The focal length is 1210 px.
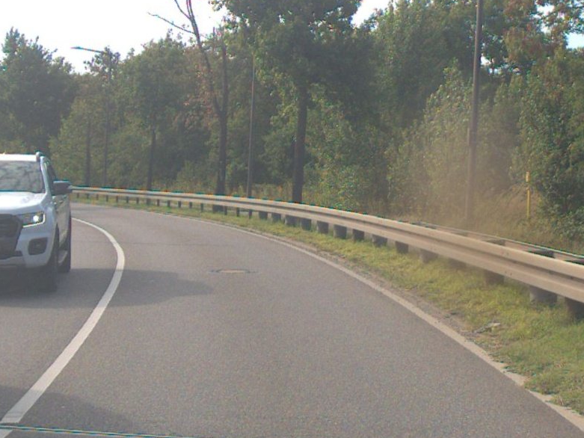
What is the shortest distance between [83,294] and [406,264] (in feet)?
16.3

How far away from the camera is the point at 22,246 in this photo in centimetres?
1557

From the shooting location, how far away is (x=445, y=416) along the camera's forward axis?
778 cm

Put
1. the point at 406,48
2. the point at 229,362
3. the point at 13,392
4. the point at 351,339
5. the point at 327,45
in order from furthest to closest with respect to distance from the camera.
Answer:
the point at 406,48, the point at 327,45, the point at 351,339, the point at 229,362, the point at 13,392

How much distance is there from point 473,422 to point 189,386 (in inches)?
95.9

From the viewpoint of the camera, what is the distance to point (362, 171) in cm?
4508

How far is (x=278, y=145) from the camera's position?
7198 cm

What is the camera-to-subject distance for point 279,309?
13.8 metres

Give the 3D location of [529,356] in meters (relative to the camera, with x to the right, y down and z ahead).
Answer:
(1.88, 1.04, 9.54)

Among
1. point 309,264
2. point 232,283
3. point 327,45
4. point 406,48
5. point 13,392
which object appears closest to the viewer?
point 13,392

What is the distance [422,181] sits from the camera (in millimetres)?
41496

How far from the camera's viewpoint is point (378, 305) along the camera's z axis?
45.7 feet

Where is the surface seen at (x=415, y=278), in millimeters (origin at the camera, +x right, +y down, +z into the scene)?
(1648, 756, 16139)

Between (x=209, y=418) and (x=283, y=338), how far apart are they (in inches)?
146

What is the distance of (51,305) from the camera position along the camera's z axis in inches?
583

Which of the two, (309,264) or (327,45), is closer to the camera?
(309,264)

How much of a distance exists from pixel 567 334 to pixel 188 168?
2786 inches

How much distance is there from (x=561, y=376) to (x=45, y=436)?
11.9 feet

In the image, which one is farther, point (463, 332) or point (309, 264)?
point (309, 264)

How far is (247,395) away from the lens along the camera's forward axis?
857cm

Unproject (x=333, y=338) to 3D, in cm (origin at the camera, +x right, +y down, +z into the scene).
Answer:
(40, 107, 1135)

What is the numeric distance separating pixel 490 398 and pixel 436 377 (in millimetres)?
751

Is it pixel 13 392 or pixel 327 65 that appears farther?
pixel 327 65
